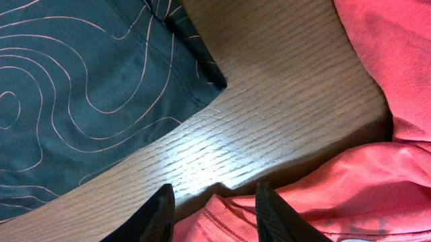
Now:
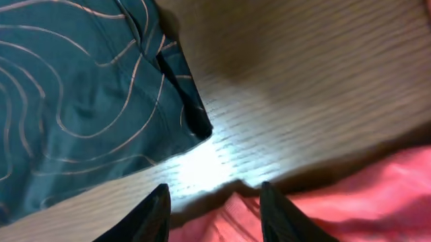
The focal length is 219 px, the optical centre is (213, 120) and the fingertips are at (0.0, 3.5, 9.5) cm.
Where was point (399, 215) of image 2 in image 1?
[349, 204]
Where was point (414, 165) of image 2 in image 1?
[357, 162]
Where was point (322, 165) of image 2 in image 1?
[286, 165]
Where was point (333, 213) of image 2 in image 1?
[298, 205]
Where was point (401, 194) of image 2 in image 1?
[349, 186]
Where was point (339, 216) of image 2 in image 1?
[302, 207]
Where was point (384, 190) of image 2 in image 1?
[335, 184]
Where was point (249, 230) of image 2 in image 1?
[228, 226]
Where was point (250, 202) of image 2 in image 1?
[229, 201]
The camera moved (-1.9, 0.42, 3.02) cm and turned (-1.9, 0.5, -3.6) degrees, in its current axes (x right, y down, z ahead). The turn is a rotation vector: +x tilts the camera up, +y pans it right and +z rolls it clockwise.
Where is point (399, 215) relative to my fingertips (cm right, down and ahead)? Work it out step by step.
Match in image 1: (349, 204)
Lens distortion: small
Without the rotation = (349, 204) rotated by (1.9, -0.5, 3.6) degrees = (339, 203)
Shift in x = 339 − 399 = -60 px
Pixels from centre = 339 − 213 = 126 px
Depth = (focal length × move right − pixels from centre × move ahead) ÷ shift = (219 × (-1.9) − 126 × 3.02) ÷ (-60) = (-416.1 − 380.52) ÷ (-60) = -796.62 ÷ (-60) = 13.3 cm
Right of the camera ≈ 11.4 cm
Down from the camera ≈ 5.9 cm
From the fingertips = (right, down, depth) − fingertips = (11.4, 5.9, 13.3) − (0.0, 3.5, 9.5) = (11.4, 2.4, 3.8) cm
Is that point where the fingertips would close? no
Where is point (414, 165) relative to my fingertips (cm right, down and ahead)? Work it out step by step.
Match in image 1: (357, 162)
Lens distortion: small
Without the rotation = (357, 162) rotated by (1.9, -0.5, 3.6) degrees = (351, 163)
Shift in x = 351 − 414 = -63 px
Pixels from centre = 351 − 213 = 138 px
Depth = (focal length × move right − pixels from centre × move ahead) ÷ shift = (219 × (-1.9) − 138 × 3.02) ÷ (-63) = (-416.1 − 416.76) ÷ (-63) = -832.86 ÷ (-63) = 13.2 cm
Right of the camera ≈ 12.3 cm
Down from the camera ≈ 2.8 cm
From the fingertips = (right, down, depth) − fingertips = (12.3, 2.8, 13.2) − (0.0, 3.5, 9.5) = (12.3, -0.7, 3.7) cm
Is that point where the fingertips would close? no
